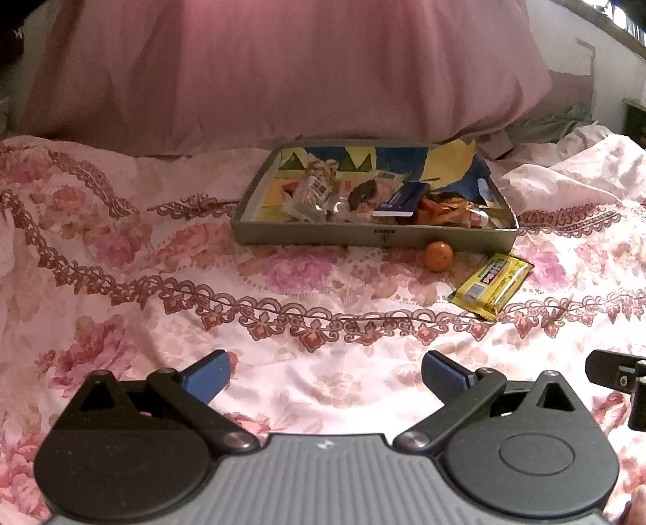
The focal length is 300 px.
| depth separation the floral bedspread at (120, 249) to the large pink pillow at (263, 72) | 0.20 m |
| foreground pick, the grey tray at (306, 236) vs pixel (313, 112) | The grey tray at (306, 236) |
| lens-to-dark blue packet at (399, 200) distance | 0.34 m |
| which farther pixel (131, 473) or pixel (549, 347) | Pixel (549, 347) |
| point-to-point distance the dark blue packet at (399, 200)–the grey tray at (306, 236) | 0.12 m |
